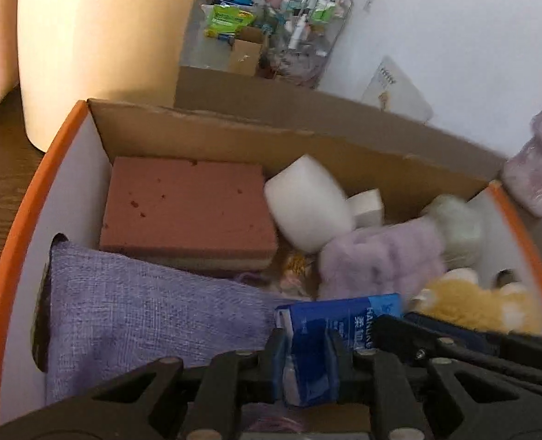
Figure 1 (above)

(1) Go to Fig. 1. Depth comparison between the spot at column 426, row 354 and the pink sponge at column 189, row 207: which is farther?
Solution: the pink sponge at column 189, row 207
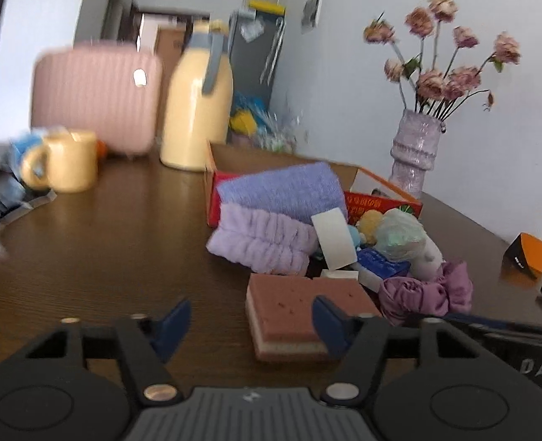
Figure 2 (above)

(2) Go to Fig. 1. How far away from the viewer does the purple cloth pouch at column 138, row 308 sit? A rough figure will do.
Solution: approx. 139 mm
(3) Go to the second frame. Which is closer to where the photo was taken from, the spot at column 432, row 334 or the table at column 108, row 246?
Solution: the spot at column 432, row 334
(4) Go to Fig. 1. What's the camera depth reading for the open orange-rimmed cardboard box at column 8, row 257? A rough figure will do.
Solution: approx. 108 mm
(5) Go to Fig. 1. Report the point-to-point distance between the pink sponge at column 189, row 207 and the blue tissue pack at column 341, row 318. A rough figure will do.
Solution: approx. 107 mm
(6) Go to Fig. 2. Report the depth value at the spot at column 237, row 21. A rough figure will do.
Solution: approx. 2731 mm
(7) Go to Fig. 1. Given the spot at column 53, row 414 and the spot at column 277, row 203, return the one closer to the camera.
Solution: the spot at column 53, row 414
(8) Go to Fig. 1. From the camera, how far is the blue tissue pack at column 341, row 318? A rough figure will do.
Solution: approx. 157 mm
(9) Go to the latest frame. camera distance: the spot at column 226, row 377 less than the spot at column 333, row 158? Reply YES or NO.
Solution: YES
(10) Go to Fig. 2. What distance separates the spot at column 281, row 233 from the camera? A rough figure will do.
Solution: approx. 301 mm
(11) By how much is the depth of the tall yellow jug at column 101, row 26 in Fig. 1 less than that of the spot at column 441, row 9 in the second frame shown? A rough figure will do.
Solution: 370 mm
